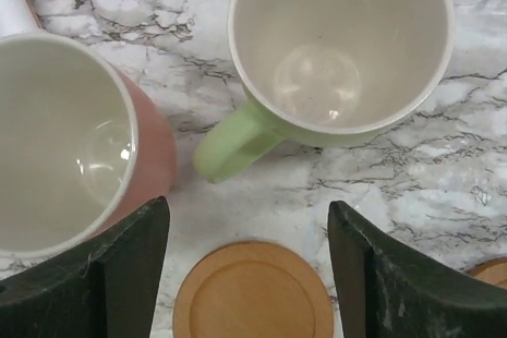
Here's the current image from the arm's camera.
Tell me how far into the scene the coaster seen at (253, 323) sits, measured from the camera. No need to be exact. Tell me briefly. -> That's 24 centimetres.
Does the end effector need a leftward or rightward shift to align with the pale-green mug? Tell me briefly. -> Hmm, right.
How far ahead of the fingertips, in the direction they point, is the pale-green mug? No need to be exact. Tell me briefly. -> 11 centimetres forward.
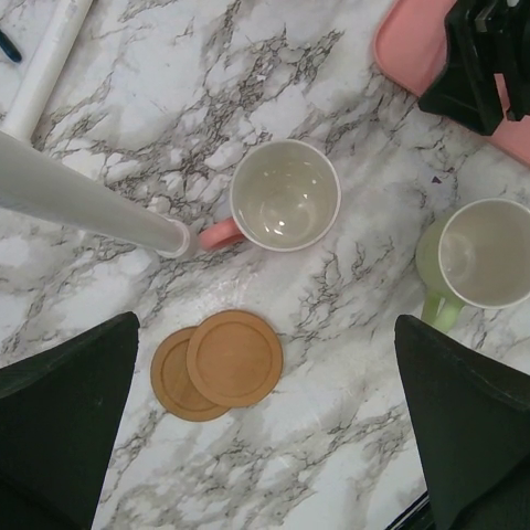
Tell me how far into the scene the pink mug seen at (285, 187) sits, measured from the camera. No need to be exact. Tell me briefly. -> That's 40 centimetres.
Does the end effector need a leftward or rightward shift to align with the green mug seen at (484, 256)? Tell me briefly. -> Hmm, right.
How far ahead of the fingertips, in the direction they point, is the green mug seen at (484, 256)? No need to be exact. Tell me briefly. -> 18 centimetres forward.
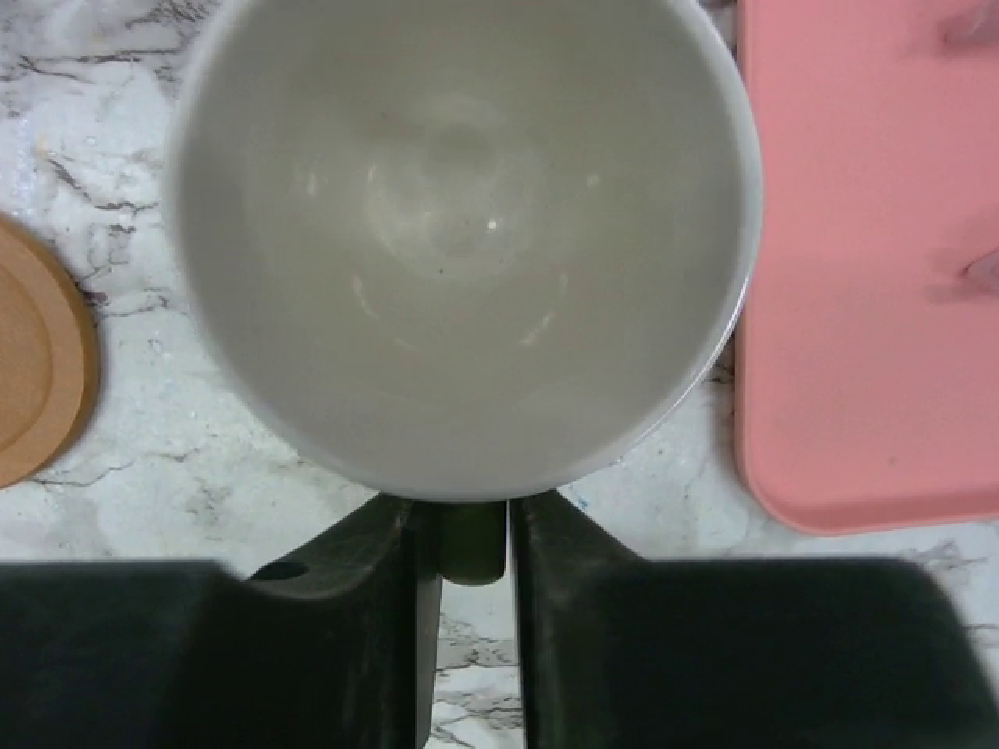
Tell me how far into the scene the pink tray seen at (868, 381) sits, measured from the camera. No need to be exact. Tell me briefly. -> That's 21 centimetres.
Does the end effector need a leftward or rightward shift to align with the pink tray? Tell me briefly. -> Hmm, right.
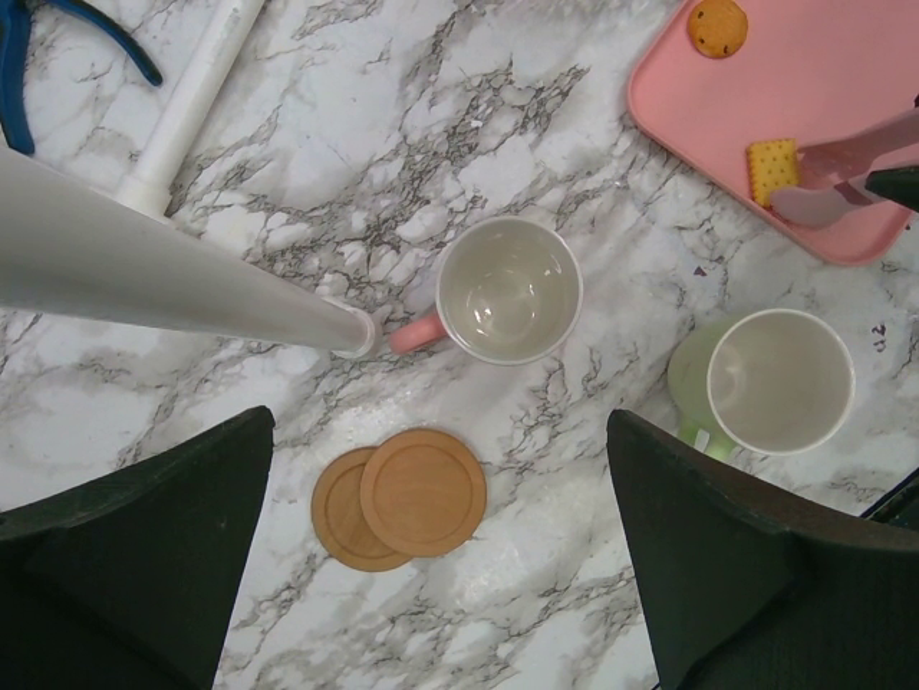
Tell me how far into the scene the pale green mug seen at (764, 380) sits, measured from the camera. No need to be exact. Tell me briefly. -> That's 38 centimetres.
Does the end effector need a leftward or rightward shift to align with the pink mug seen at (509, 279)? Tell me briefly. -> Hmm, right.
